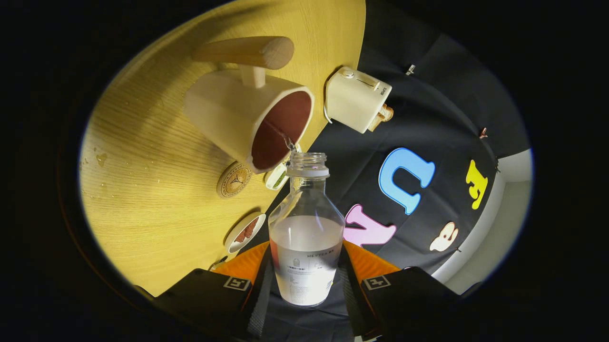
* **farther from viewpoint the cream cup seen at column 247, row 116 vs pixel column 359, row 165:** Pixel column 359, row 165.
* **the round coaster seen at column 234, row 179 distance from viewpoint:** 23.8 centimetres.
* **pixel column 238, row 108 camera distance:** 6.6 centimetres.
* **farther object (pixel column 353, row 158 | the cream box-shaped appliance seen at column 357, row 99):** Pixel column 353, row 158.
